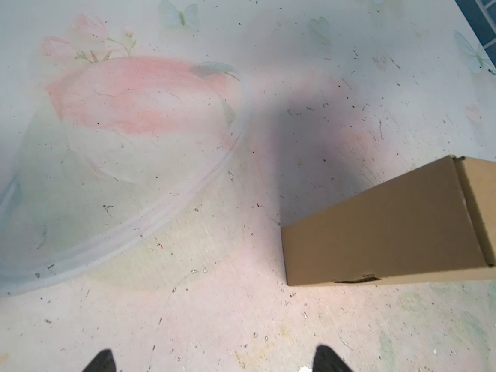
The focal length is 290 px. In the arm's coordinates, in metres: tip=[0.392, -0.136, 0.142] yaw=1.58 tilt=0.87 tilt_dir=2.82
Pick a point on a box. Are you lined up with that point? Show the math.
Box: at (470, 218)
Going straight down, the gripper lands at: (150, 322)
Offset right in the picture ≈ 0.118 m
Offset up in the picture ≈ 0.047 m
Picture right, in the arm's axes = (cos(yaw), sin(yaw)) = (cos(1.58), sin(1.58)) = (-0.009, 1.000)
Picture up, in the arm's axes = (-sin(yaw), cos(yaw)) = (-1.000, -0.009)
Move = offset right × picture right + offset up × picture up = 0.118 × (-0.009, 1.000) + 0.047 × (-1.000, -0.009) = (-0.048, 0.118) m
Target = tip + move = (0.392, -0.136) + (-0.048, 0.118) = (0.344, -0.018) m
Distance to move = √((-0.048)² + 0.118²) = 0.127 m
Lined up (within 0.02 m)? 0.127 ≥ 0.02, so no
